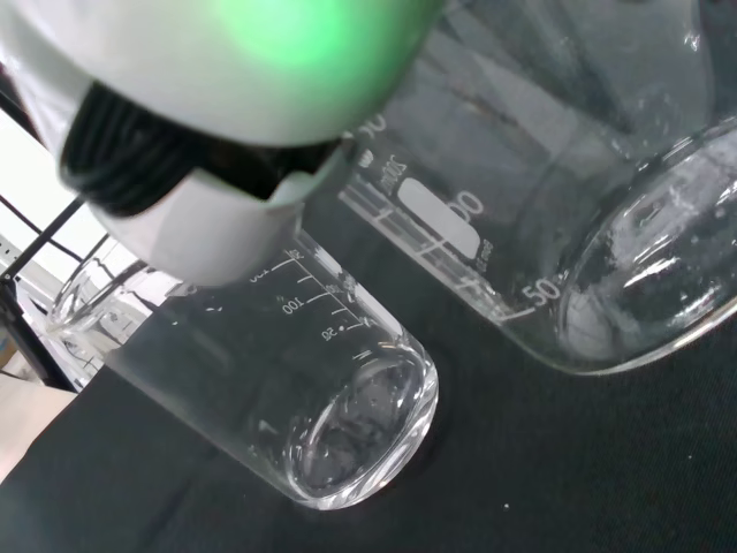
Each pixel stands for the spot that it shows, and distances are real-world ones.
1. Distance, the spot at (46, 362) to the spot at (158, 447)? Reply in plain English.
Roughly 13.1 inches in a straight line.
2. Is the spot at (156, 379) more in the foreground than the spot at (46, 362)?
yes
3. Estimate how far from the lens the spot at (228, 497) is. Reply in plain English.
Its depth is about 10.2 inches.
